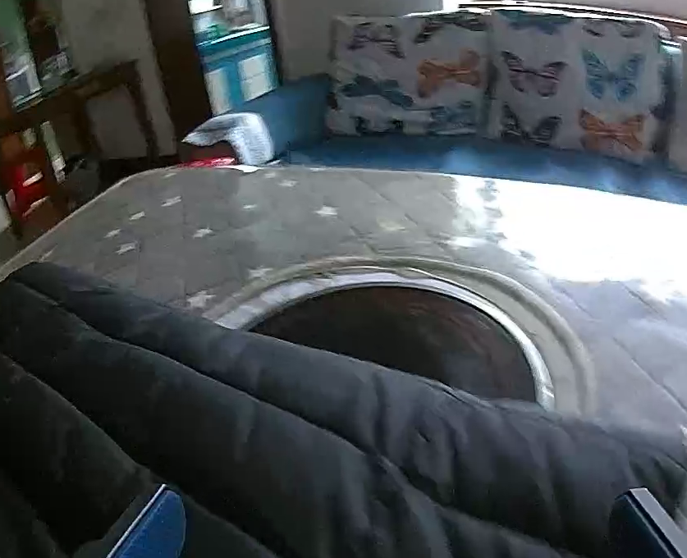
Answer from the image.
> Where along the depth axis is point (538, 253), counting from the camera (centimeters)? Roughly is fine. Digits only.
41
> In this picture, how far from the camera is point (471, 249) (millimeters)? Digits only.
428
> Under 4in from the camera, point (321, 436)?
no
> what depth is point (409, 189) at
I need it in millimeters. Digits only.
551
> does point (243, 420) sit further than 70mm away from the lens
yes
